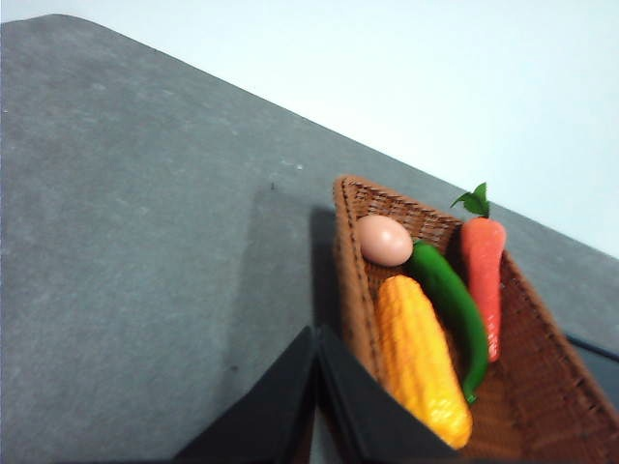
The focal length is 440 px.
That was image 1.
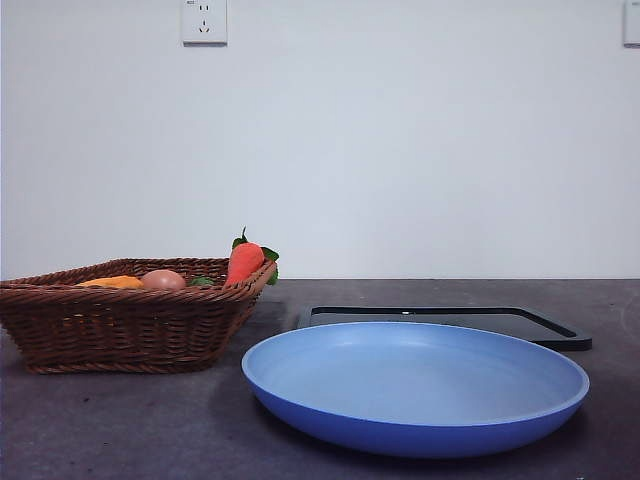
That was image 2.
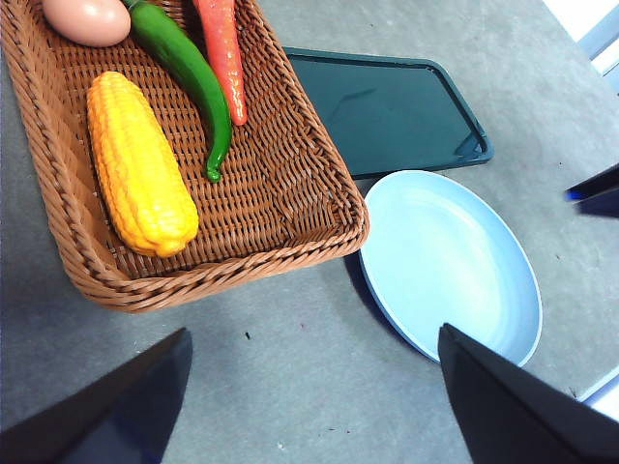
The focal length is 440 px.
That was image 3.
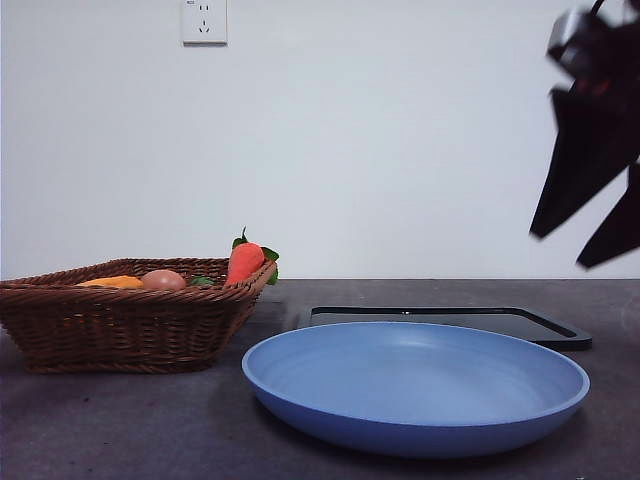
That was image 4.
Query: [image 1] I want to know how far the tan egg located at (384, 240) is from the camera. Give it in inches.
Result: 15.7 inches
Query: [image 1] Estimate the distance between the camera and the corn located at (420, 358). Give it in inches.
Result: 10.4 inches
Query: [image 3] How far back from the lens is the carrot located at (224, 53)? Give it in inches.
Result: 14.3 inches
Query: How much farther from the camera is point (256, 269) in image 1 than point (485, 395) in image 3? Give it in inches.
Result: 10.2 inches
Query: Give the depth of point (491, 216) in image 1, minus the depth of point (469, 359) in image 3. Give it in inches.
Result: 25.6 inches
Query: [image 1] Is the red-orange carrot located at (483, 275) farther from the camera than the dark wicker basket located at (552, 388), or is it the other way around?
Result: the red-orange carrot
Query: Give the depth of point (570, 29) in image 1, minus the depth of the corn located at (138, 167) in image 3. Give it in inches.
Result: 15.7 inches
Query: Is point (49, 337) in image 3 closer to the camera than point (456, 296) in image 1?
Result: yes
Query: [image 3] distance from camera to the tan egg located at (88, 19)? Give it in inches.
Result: 12.7 inches
